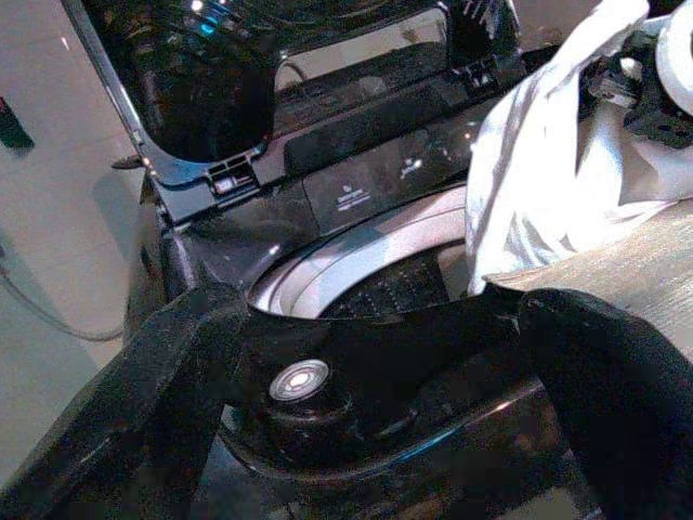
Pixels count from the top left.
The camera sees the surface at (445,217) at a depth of 24.4 inches.
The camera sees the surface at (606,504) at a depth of 2.9 inches.
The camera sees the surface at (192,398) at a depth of 2.8 inches.
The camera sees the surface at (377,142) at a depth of 20.7 inches.
